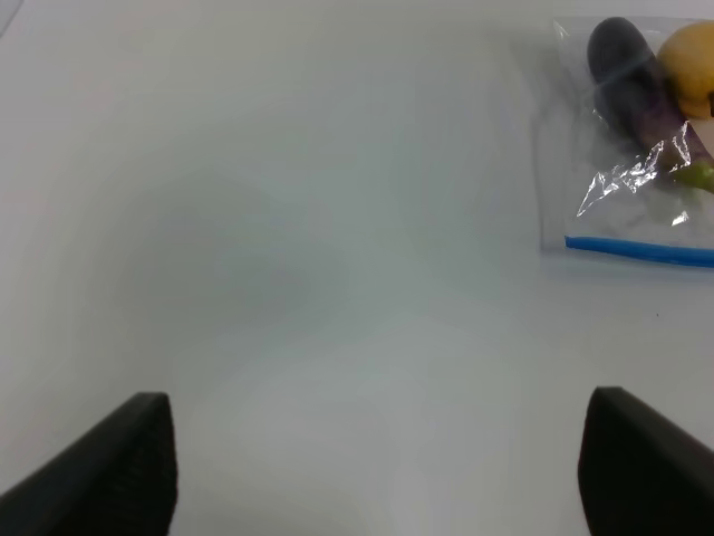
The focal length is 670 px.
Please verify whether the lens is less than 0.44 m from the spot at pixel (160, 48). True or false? False
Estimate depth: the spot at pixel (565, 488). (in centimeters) 34 cm.
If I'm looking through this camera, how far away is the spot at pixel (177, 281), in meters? About 0.41 m from the camera.
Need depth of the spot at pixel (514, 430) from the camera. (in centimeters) 36 cm.
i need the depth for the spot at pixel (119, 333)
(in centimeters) I'd say 39 cm.
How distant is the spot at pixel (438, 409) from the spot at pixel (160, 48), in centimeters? Around 38 cm, point to point.
